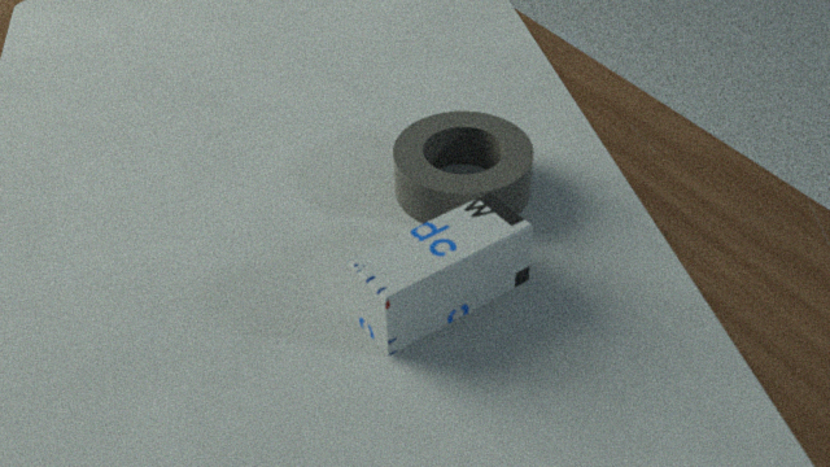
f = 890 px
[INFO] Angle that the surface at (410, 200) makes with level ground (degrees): 90 degrees
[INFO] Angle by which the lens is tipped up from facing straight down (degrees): 49 degrees
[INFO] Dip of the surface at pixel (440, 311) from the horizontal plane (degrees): 90 degrees
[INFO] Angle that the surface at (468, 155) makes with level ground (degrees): 90 degrees
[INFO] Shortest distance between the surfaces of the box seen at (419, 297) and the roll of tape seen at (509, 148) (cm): 1 centimeter
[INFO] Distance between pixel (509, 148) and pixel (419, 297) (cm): 9 centimeters
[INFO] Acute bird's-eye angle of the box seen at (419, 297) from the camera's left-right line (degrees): 35 degrees
